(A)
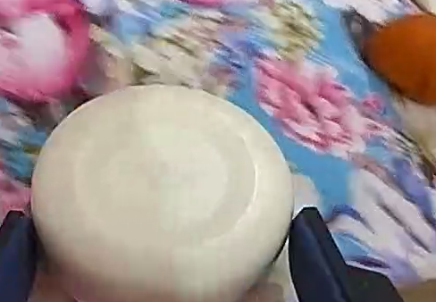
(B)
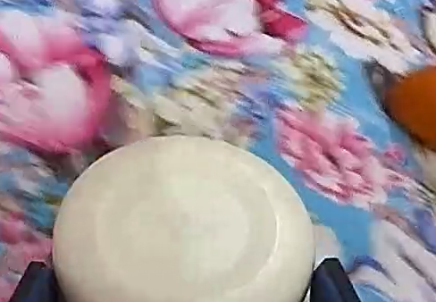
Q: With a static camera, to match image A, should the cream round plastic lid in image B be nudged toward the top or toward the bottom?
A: toward the top
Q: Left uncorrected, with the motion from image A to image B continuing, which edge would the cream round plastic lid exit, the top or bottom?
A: bottom
